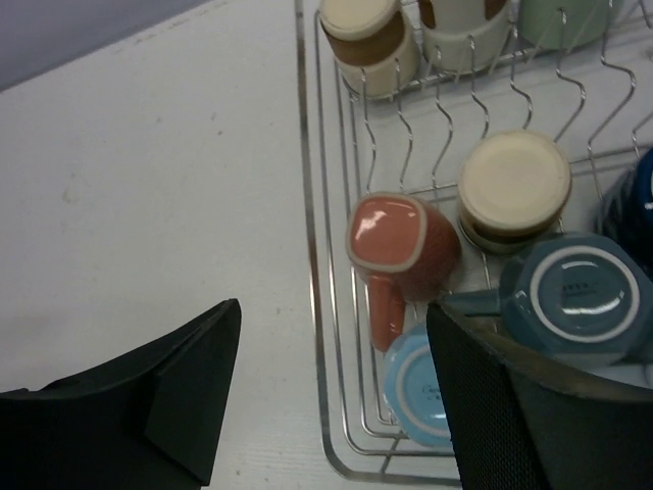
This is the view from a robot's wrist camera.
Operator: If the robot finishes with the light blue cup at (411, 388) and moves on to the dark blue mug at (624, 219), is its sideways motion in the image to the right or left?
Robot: Right.
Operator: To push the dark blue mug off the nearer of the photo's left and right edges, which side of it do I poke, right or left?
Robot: Left.
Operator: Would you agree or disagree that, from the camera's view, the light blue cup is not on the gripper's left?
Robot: Agree.
